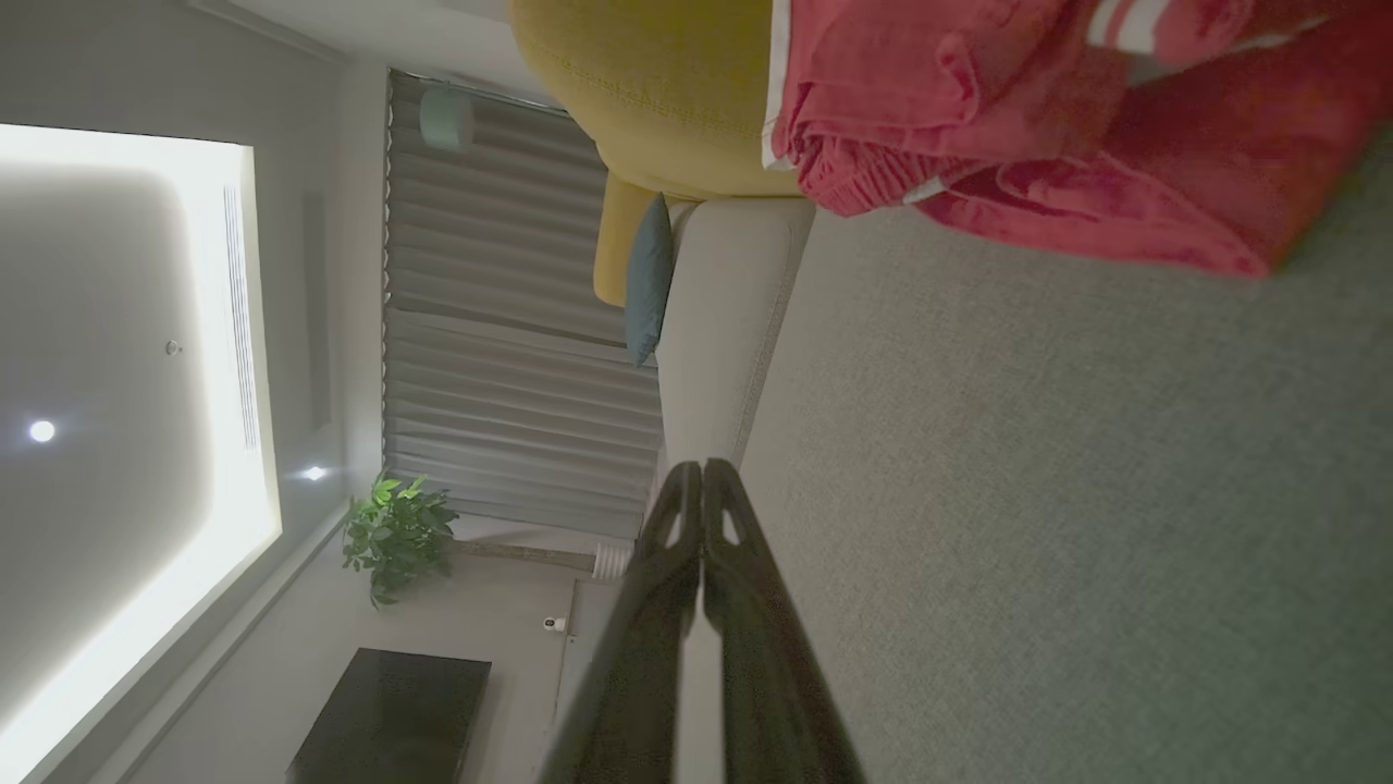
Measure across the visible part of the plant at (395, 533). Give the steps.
Real size ~ 67.0 cm
Edges: (371, 488), (419, 575)
Apparent size = sqrt((419 - 371)**2 + (575 - 488)**2) = 99 px
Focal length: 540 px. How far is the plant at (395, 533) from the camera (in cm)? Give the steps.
Distance = focal length * real size / apparent size = 540 * 67.0 / 99 = 365.5 cm
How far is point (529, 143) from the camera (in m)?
3.381
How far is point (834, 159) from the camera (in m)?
0.176
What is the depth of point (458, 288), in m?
3.678
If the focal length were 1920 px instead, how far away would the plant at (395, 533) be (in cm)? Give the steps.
Distance = focal length * real size / apparent size = 1920 * 67.0 / 99 = 1299.4 cm
